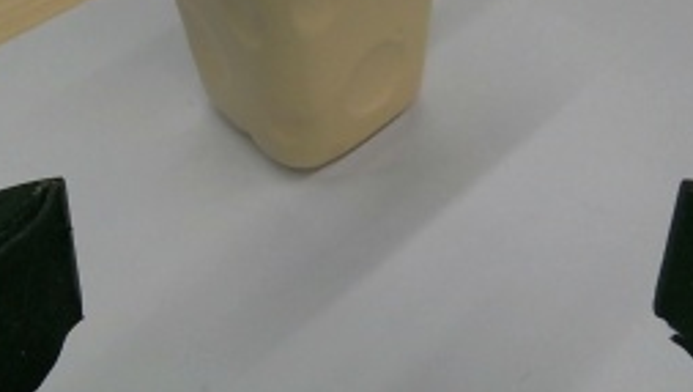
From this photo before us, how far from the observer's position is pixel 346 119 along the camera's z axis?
0.239 metres

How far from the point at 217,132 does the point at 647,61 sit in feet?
0.688

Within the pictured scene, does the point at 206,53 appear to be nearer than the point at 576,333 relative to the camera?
No

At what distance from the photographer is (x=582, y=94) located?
28.1 cm

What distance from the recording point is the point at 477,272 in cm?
23.0

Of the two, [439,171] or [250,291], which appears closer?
[250,291]

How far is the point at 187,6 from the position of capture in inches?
8.88

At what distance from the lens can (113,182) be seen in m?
0.258

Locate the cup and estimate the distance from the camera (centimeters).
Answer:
(313, 20), 18.9 centimeters

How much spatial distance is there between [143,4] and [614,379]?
29.3 cm

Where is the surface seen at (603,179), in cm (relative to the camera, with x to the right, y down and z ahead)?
(10.8, -0.7, 25.4)

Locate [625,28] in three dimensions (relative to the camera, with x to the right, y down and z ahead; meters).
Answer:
(0.142, -0.085, 0.306)

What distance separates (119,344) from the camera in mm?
216

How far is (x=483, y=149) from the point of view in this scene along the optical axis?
0.265m

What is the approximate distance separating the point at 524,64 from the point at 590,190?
76 millimetres

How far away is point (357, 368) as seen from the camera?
0.688 feet

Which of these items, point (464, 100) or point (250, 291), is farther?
point (464, 100)

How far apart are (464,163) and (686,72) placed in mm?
123
